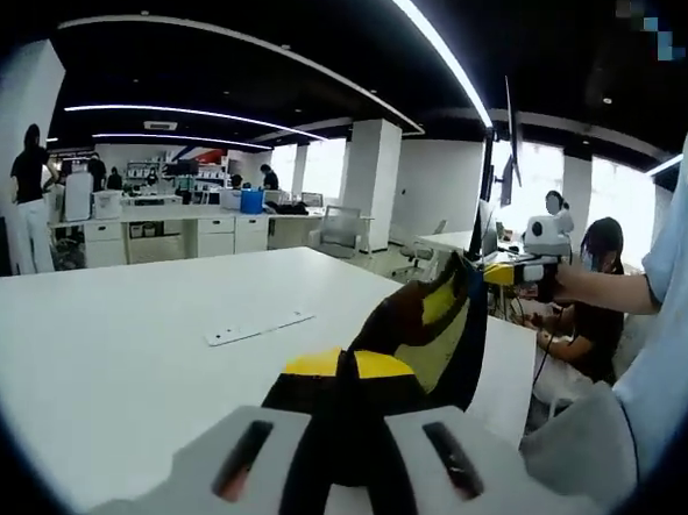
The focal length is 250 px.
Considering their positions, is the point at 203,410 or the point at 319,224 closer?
the point at 203,410

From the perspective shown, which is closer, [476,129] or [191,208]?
[191,208]

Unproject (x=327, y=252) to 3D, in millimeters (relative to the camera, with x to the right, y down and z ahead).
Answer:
(-191, -55, 2882)

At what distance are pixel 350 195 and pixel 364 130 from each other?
130.2 centimetres

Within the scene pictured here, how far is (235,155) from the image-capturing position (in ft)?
19.501

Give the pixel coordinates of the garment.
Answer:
[419, 333]

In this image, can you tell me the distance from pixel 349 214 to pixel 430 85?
2217 mm

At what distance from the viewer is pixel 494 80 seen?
2.040 meters

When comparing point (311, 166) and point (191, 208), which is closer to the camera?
point (191, 208)

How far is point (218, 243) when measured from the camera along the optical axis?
2.181 metres

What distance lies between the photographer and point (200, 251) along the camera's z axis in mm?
2071

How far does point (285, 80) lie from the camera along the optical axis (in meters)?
2.903

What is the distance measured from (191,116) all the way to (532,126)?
697.5 cm

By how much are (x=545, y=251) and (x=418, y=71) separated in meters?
3.215

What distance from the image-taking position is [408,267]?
381.4cm

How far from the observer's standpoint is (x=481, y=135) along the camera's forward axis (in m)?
3.815

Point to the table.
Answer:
(113, 344)

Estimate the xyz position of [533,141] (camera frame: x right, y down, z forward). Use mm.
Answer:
(3486, -2074, 3094)

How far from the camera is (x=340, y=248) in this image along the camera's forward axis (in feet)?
9.536
